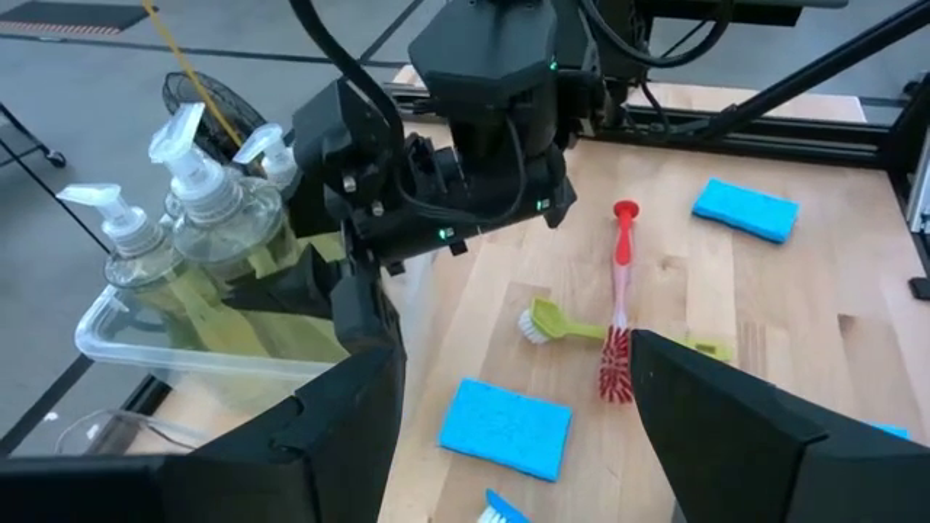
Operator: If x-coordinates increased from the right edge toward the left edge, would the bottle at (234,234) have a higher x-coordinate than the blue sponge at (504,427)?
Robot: yes
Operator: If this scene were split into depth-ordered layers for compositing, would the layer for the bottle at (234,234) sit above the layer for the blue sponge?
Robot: yes
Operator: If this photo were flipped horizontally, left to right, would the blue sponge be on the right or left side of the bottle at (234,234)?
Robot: left
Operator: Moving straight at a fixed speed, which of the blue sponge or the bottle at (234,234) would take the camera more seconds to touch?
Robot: the blue sponge
